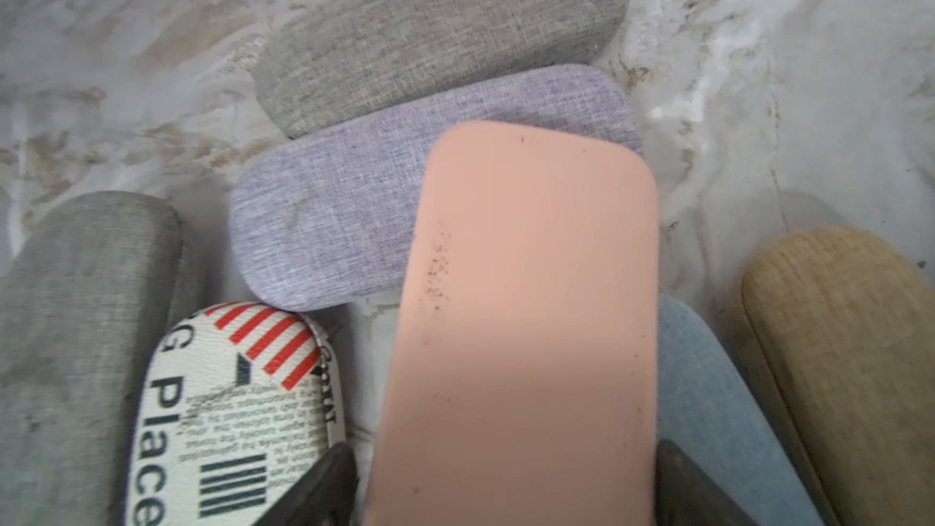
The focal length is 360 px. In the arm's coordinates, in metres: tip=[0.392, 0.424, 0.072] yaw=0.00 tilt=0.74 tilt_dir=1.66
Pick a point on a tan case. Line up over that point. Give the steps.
Tan case: at (513, 476)
Spot straight below the gripper: (506, 462)
Gap right in the image ≈ 0.003 m
Gap up in the image ≈ 0.002 m
Image right, in the arm's axes = (cos(yaw), sin(yaw)) = (cos(0.00), sin(0.00)) = (1.000, 0.000)
Image up, in the arm's axes = (-sin(yaw), cos(yaw)) = (0.000, 1.000)
Move = gap right × image right + gap up × image up = 0.003 × (1.000, 0.000) + 0.002 × (0.000, 1.000) = (0.003, 0.002) m
Goal = tip + move = (0.392, 0.424) + (0.003, 0.002) = (0.395, 0.426) m
Length of the move = √(0.003² + 0.002²) = 0.004 m
Lined up before moving (within 0.02 m)? 0.004 < 0.02, so yes
